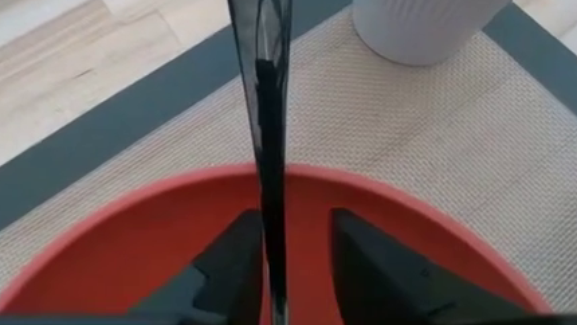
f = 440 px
Question: I'm teleoperating. How do I nudge the gripper in its own frame to get to the red bowl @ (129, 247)? Round it.
Answer: Left by 5 cm / down by 1 cm / forward by 0 cm

